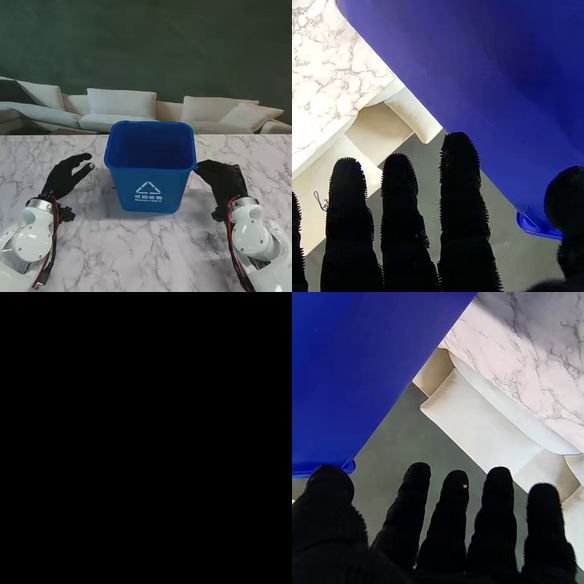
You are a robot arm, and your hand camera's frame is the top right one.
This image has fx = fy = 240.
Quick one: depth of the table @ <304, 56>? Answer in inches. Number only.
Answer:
8.3
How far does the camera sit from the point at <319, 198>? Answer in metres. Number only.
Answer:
0.494
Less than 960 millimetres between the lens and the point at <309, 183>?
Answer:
yes
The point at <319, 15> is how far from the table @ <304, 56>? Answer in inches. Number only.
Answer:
1.6
